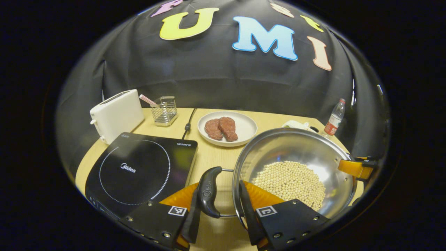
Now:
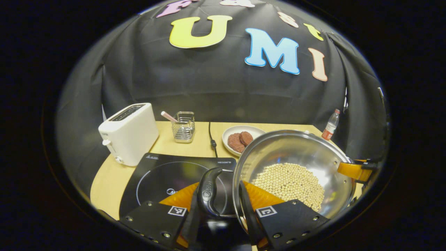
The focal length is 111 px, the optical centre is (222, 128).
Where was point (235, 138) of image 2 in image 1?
[213, 124]
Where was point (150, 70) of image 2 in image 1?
[143, 61]
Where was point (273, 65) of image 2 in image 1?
[265, 50]
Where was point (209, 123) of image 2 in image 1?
[194, 109]
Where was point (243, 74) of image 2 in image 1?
[231, 59]
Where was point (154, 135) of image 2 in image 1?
[138, 119]
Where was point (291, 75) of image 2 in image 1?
[287, 61]
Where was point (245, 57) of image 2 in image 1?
[232, 43]
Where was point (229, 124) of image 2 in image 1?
[215, 110]
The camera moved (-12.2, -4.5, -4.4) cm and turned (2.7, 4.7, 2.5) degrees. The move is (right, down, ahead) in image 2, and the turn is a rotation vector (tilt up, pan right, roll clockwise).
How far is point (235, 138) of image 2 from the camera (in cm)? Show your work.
In image 1: (213, 124)
Lens distortion: small
Corrected for the turn = (213, 124) rotated by (-2.7, -4.7, -2.5) degrees = (204, 130)
Shift in x = 204 - 235 = -31 px
Pixels from centre = 204 - 222 = -18 px
Depth = (focal length × move right - pixels from centre × move ahead) / shift = (111 × (-12.2) - (-18) × (-4.4)) / (-31) = (-1354.2 - 79.2) / (-31) = -1433.4 / (-31) = 46.2 cm
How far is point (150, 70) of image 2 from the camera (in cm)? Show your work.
In image 1: (143, 61)
Lens distortion: too large to triangulate
Depth ≈ 43.9 cm
